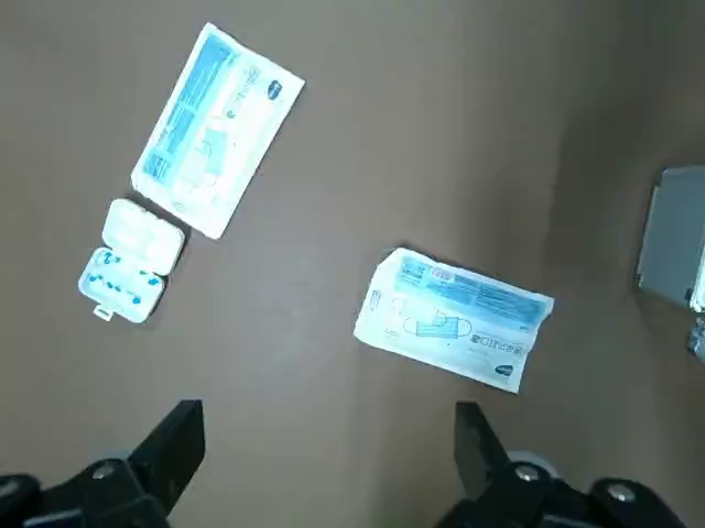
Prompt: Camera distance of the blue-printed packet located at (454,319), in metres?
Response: ~0.580 metres

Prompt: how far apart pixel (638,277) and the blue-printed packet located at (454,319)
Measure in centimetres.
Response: ~24.9 centimetres

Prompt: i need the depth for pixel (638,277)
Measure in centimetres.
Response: ~56.4 centimetres

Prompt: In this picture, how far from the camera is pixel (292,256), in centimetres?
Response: ~59.7 centimetres

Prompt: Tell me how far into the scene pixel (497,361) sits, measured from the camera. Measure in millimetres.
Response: ~591 millimetres

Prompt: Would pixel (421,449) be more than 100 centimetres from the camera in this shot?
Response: no

